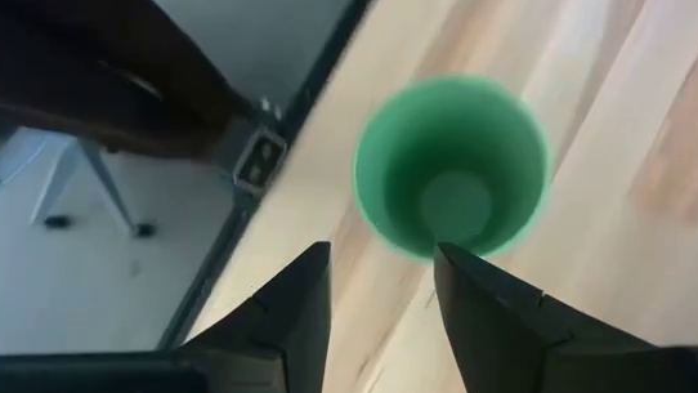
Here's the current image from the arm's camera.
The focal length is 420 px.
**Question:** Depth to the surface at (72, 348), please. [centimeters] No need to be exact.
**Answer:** The camera is 121 cm from the surface at (72, 348).

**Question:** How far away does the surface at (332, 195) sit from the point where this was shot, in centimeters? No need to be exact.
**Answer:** Looks like 32 cm.

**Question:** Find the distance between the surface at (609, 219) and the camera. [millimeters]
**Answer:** About 271 mm.

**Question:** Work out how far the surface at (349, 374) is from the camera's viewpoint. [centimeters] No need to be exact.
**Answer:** It's 29 cm away.

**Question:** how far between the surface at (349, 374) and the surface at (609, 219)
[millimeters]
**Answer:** Roughly 202 mm.

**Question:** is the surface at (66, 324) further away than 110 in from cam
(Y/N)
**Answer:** N

